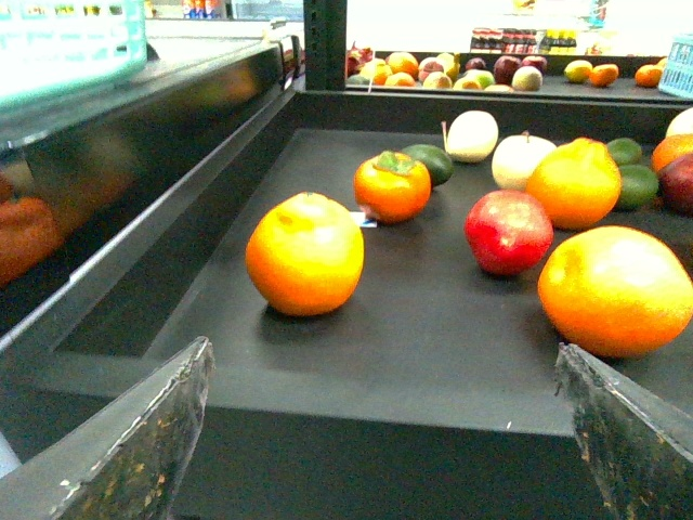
Camera distance of point column 643, row 425? Give it in cm. Use a full sentence. The camera is separated from point column 643, row 425 by 7.4cm.
Who's closer to the camera, point column 291, row 106 or point column 388, row 283? Use a full sentence. The nearer to the camera, of point column 291, row 106 and point column 388, row 283, is point column 388, row 283.
How far does point column 161, row 469 lie from the point of view of this shot? Give it in cm. Use a full sentence. The distance between the lens and point column 161, row 469 is 7.8cm.
Is it point column 598, row 295 or point column 191, row 373 that's farther from the camera? Use a full sentence. Of point column 598, row 295 and point column 191, row 373, the camera is farther from point column 598, row 295.
what is distance of point column 577, row 338 to the camera
Give it in cm. Use a full sentence. The image puts point column 577, row 338 at a depth of 29.0cm.
how far is it point column 598, row 295 to point column 161, row 469
Give it in cm. Tell me briefly. Straight-line distance, point column 598, row 295 to point column 161, row 469: 27.1cm.
How far is point column 577, row 338 to point column 388, row 283? Give it in cm. Use a full sentence. The distance from point column 577, row 338 to point column 388, row 283 is 15.7cm.
